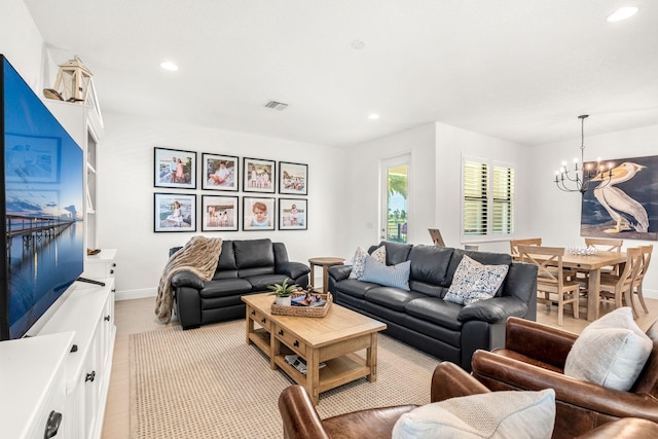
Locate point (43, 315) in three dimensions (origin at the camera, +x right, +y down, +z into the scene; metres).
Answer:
(-1.32, 0.44, 1.50)

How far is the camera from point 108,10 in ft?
7.21

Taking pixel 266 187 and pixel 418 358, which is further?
pixel 266 187

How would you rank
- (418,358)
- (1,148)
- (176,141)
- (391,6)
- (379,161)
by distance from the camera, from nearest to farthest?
(1,148) → (391,6) → (418,358) → (176,141) → (379,161)

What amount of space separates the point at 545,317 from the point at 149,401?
4378 mm

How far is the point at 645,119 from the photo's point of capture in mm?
4574

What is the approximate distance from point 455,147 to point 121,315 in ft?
16.9

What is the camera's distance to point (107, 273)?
2.58 m

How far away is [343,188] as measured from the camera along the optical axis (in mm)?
6648

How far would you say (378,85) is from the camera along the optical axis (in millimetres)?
3441

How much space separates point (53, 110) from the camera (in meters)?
2.14

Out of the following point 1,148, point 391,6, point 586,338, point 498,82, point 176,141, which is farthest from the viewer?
point 176,141

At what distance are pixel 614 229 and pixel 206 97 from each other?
255 inches

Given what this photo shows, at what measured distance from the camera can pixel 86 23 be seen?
2.34 metres

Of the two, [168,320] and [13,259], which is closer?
[13,259]

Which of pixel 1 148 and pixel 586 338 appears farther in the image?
pixel 586 338

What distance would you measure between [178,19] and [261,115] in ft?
7.22

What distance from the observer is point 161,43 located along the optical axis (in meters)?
2.60

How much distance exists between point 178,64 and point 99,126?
886 millimetres

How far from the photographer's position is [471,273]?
9.89ft

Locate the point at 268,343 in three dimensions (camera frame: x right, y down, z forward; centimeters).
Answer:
(-53, 110, 286)

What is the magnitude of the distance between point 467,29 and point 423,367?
266 centimetres

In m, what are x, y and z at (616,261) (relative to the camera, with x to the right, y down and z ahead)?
(3.57, 0.52, 4.02)
